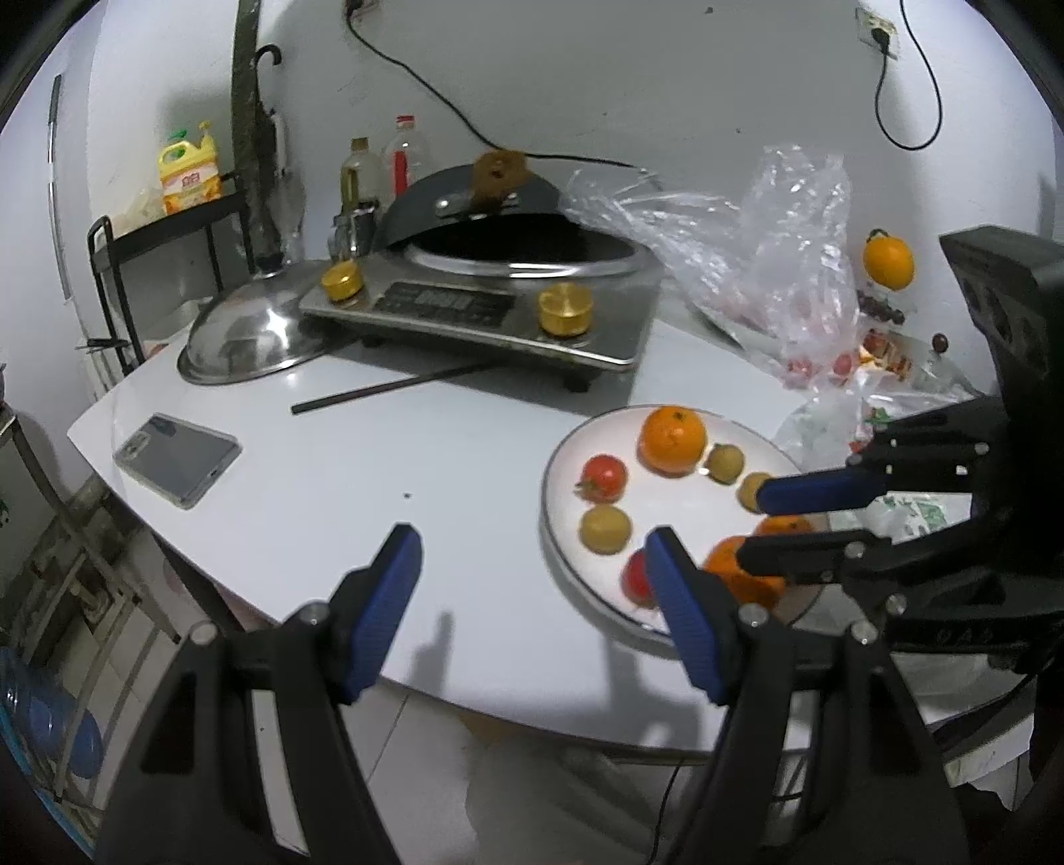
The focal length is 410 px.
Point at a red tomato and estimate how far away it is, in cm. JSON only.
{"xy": [604, 478], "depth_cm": 22.9}
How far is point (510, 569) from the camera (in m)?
0.210
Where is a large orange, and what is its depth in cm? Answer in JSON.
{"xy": [673, 436], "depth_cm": 24.0}
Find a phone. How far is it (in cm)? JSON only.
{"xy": [179, 458], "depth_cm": 24.7}
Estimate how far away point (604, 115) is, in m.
0.527
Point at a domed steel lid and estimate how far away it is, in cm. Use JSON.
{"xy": [253, 331], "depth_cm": 40.0}
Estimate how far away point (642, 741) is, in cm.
13.4
